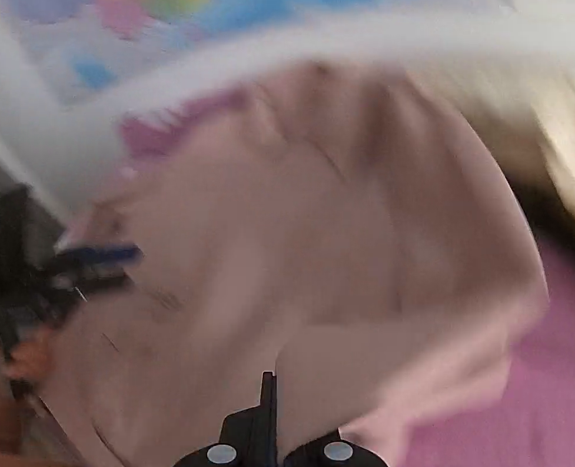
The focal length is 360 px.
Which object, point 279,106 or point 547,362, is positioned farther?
point 279,106

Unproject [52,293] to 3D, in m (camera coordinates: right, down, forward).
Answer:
(-0.205, 0.045, 0.269)

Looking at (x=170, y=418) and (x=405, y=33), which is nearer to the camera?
(x=170, y=418)

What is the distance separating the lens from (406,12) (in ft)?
1.017

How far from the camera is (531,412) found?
183mm

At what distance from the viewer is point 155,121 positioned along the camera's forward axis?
0.651 meters

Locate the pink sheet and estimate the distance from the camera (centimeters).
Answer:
(568, 410), 17.1 centimeters

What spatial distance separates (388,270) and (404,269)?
15 millimetres

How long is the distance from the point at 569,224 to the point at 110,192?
63.0 centimetres

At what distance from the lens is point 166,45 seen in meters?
0.496

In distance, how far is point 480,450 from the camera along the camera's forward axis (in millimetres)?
183

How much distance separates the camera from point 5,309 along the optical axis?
0.713 ft

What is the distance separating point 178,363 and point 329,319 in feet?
0.490

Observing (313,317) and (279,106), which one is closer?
(313,317)

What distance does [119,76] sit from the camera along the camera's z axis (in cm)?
60.4

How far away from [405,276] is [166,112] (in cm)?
54.3

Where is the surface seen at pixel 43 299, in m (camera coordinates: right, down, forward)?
(-0.206, 0.048, 0.256)

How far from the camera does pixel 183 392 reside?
11.41 inches
